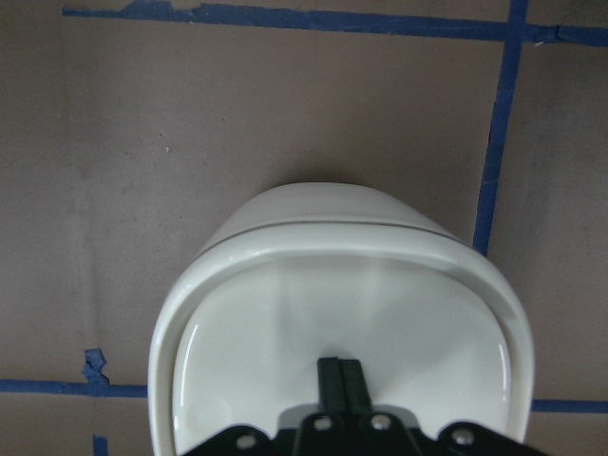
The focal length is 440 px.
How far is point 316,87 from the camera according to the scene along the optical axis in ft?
0.823

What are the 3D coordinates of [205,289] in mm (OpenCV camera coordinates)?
(-33, 20, 148)

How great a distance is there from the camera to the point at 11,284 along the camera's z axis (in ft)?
0.912

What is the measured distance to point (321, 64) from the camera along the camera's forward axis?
248mm

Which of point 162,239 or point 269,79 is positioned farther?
point 162,239

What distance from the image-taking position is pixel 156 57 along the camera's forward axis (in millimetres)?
246

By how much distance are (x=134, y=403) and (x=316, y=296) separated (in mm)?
217

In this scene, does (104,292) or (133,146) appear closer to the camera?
(133,146)

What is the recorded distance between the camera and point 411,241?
144 millimetres

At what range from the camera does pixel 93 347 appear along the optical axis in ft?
0.950

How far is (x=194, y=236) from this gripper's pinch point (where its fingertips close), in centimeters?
14.7

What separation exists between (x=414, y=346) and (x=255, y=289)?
0.058 meters

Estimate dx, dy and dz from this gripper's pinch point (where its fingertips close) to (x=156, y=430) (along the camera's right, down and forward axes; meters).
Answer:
(-0.066, 0.016, 0.000)

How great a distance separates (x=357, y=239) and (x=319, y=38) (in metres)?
0.149

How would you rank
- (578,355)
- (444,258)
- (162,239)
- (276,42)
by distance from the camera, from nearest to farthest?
1. (444,258)
2. (276,42)
3. (162,239)
4. (578,355)

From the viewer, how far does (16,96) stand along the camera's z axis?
0.250m

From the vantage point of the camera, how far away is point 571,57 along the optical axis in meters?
0.249

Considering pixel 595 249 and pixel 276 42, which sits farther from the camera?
pixel 595 249

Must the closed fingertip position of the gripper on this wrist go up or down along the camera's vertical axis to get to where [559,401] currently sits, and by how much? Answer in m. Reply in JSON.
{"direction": "down", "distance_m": 0.063}

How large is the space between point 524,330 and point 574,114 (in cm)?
16.6

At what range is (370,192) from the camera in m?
0.243

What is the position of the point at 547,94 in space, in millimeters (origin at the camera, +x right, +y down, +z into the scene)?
(139, -77, 253)

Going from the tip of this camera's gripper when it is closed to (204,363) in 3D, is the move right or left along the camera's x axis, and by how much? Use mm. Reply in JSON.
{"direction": "left", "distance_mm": 47}

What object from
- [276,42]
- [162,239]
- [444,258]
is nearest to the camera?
[444,258]

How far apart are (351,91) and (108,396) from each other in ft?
0.833

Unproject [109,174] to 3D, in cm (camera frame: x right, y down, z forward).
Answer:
(-11.6, -3.2, 26.1)

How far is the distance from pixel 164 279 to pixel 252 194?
79mm
